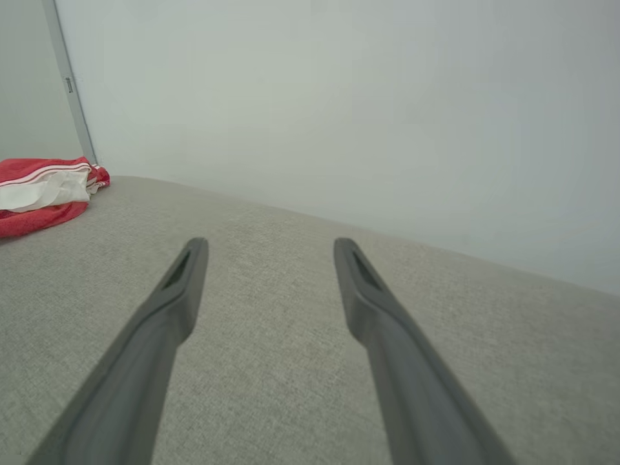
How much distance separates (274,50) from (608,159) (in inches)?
18.82

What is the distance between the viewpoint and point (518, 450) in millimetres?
170

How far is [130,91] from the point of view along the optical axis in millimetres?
699

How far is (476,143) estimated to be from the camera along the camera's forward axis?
45.2 cm

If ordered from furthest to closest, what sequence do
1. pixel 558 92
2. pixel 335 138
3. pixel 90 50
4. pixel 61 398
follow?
pixel 90 50 > pixel 335 138 > pixel 558 92 > pixel 61 398

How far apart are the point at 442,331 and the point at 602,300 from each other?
179 mm

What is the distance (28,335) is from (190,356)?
0.129 meters

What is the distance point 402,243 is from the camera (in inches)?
14.95

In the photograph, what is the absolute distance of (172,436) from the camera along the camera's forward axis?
0.157 metres

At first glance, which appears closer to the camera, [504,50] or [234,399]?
[234,399]

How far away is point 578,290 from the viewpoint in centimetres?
32.3

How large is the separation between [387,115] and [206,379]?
0.435 m

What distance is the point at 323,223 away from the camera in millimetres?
408

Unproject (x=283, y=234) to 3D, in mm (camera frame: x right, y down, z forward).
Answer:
(-32, 2, 367)

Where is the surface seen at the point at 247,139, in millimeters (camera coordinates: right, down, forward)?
(-125, -184, 612)

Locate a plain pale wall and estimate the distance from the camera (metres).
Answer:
(372, 97), 0.481 metres

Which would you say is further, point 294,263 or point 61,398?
point 294,263

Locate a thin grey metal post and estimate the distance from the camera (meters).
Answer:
[72, 97], 0.781 meters

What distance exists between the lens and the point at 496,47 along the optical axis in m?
0.399
